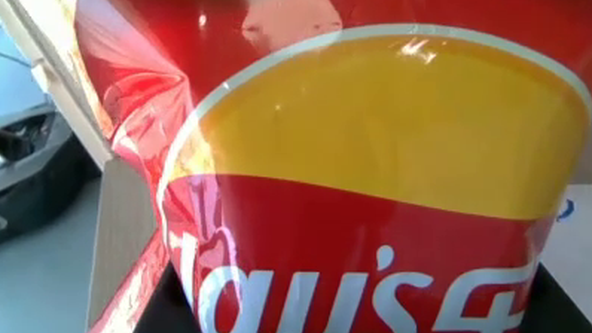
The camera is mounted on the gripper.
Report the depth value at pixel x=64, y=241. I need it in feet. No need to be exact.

5 ft

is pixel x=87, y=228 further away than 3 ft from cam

yes

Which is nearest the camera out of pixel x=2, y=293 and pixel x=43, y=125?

pixel x=2, y=293

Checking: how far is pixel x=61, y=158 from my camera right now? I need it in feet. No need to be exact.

5 ft

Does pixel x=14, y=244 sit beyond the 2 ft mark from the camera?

yes

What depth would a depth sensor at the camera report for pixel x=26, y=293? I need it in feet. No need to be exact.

4 ft

